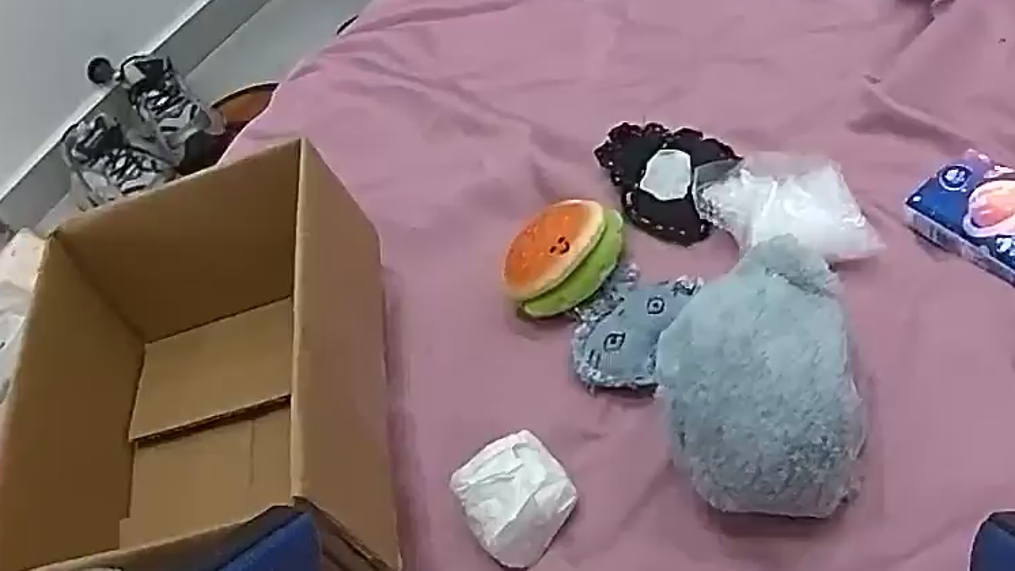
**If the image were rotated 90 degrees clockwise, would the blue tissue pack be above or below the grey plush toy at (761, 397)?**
below

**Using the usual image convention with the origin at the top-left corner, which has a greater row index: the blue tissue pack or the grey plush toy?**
the grey plush toy

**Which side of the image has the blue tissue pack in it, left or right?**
right

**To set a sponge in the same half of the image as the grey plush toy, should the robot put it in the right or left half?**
right

